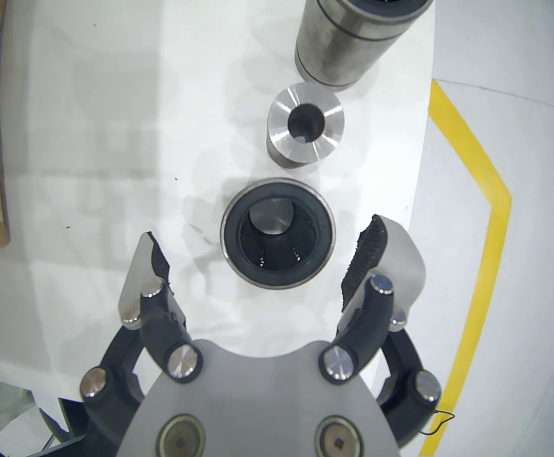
open gripper how much for the small bored bushing at 305,124?
Answer:
Best guess: 4cm.
What distance is there between the small bored bushing at 305,124 and the large sleeve at 346,39?
Answer:
About 4cm, straight-line.
What's the depth of the small bored bushing at 305,124 in this frame?
Answer:
11cm.
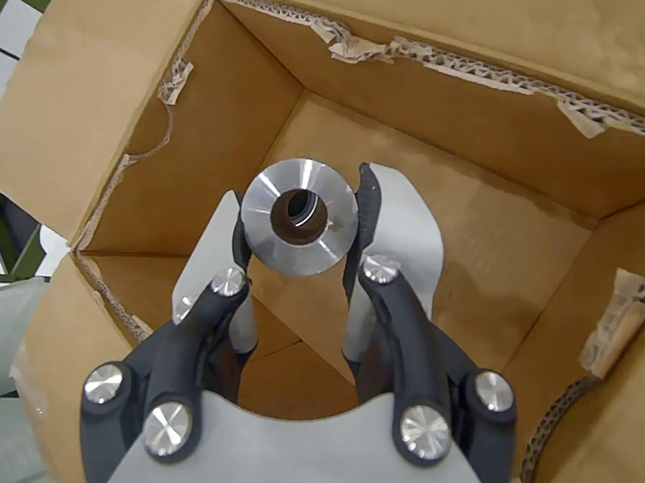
open gripper how much for the short metal cylinder at 328,232?
Answer:
Best guess: 4cm.
What's the depth of the short metal cylinder at 328,232 in this frame?
Answer:
10cm.
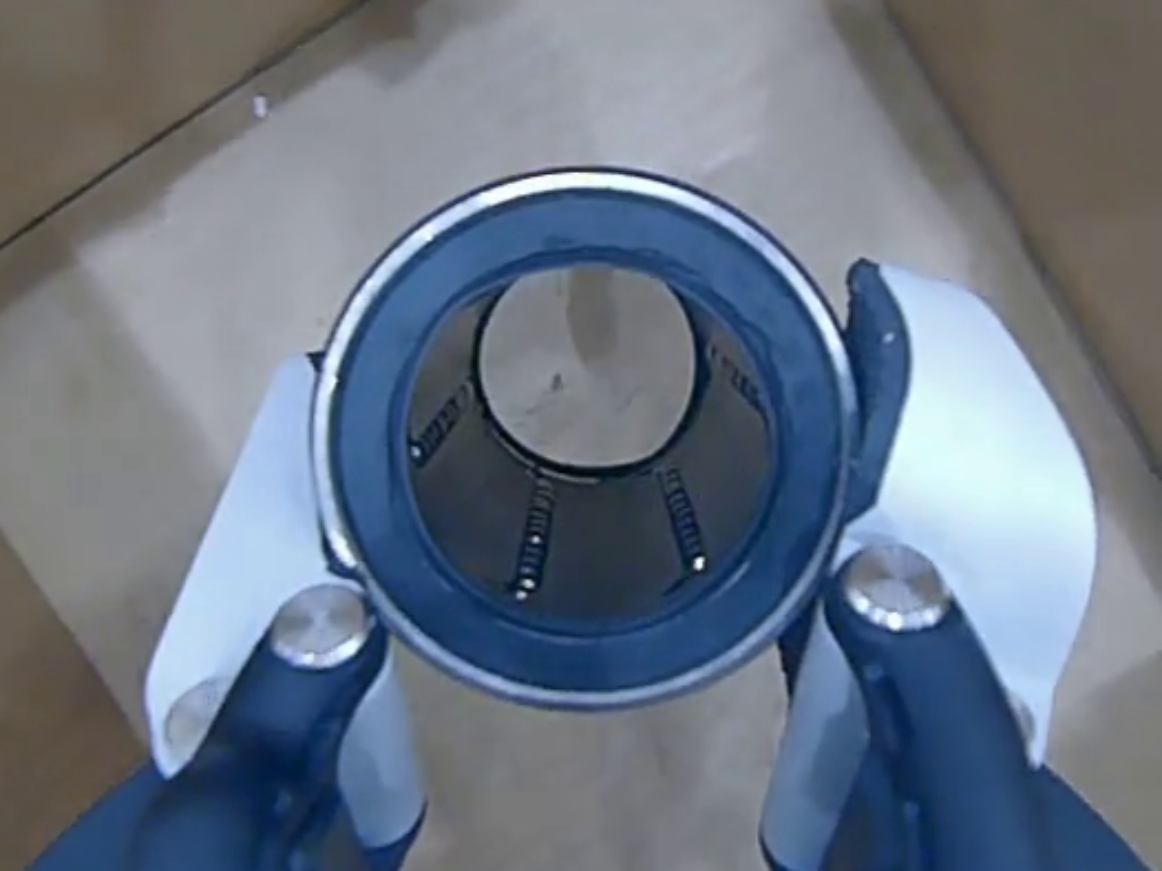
open gripper how much for the short metal sleeve at 579,560?
Answer:
Best guess: 5cm.
What's the depth of the short metal sleeve at 579,560 in this frame?
Answer:
11cm.
